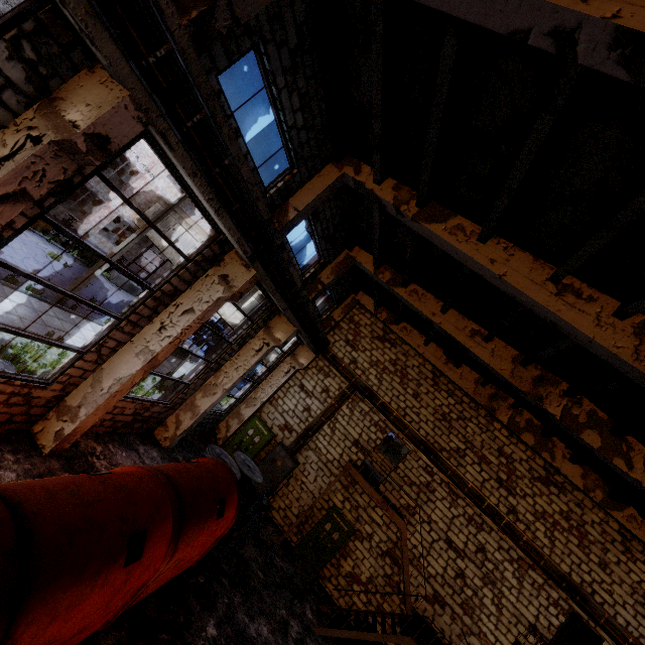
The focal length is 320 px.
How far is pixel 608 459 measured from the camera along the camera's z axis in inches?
372

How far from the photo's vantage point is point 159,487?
20.0 ft

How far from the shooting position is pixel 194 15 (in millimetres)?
4270

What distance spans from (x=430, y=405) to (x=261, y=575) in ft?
31.0

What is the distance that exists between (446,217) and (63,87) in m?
7.33

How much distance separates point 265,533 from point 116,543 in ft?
31.1

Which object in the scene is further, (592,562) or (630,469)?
(592,562)

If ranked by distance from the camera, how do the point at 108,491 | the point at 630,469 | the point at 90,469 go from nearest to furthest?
the point at 108,491
the point at 90,469
the point at 630,469

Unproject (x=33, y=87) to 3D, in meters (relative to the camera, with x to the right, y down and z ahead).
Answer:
(-3.59, -2.93, 4.01)

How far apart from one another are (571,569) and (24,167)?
19.3 metres

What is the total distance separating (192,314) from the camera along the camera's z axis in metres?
7.95

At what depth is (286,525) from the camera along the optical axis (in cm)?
1427

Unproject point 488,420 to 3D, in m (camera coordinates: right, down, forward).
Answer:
(7.44, 4.41, 14.48)

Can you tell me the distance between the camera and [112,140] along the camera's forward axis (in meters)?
4.09

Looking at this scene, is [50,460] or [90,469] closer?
[50,460]

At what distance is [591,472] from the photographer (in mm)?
12938

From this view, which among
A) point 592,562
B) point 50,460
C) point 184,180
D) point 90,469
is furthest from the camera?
point 592,562

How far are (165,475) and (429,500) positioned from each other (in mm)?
11514

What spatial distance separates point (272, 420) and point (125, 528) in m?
11.2

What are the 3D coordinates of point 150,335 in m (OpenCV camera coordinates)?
(-4.23, 0.31, 7.94)

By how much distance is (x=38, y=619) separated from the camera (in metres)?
3.60

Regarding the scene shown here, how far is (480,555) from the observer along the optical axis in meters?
12.9

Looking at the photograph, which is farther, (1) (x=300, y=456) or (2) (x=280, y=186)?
(1) (x=300, y=456)
